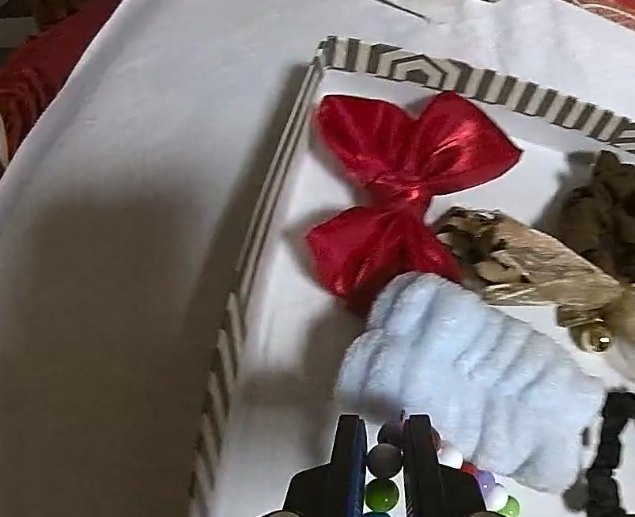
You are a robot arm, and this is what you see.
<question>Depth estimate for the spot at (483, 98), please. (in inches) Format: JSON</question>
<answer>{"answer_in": 8.2}</answer>
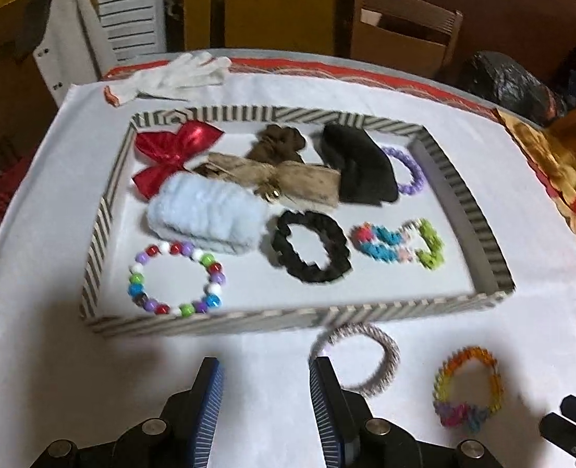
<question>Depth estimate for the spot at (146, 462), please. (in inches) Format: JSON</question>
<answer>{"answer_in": 2.1}</answer>
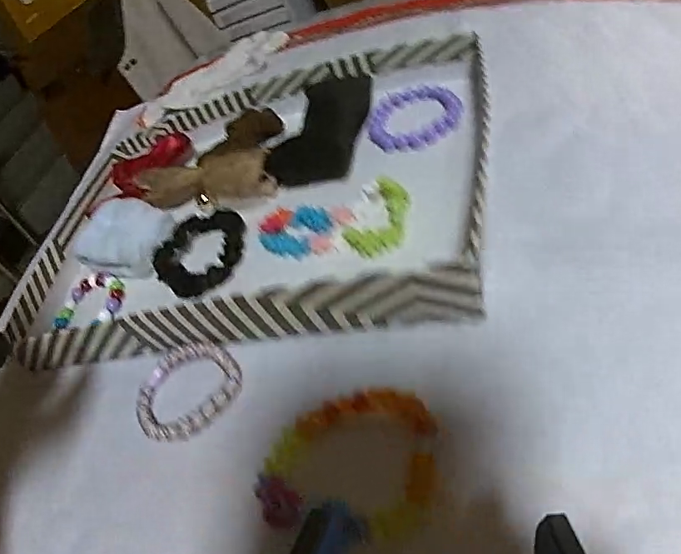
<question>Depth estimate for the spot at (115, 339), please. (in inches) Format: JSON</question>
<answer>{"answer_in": 10.5}</answer>
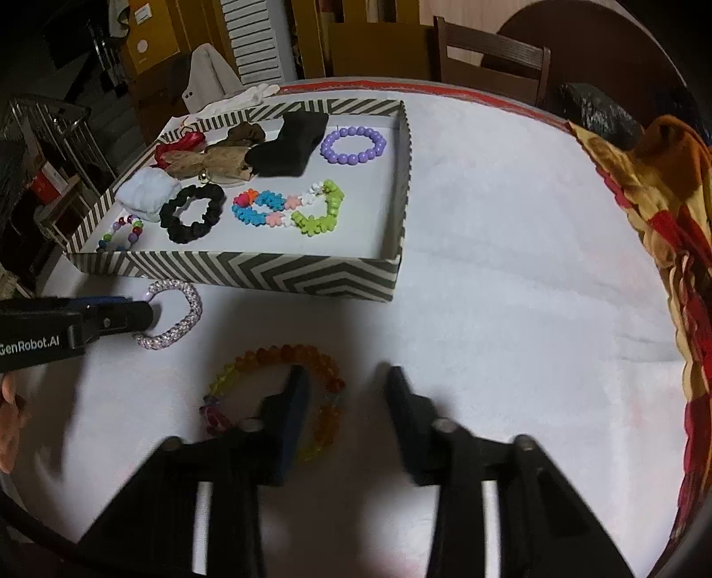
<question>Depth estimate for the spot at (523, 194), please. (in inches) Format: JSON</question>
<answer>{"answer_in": 7.6}</answer>
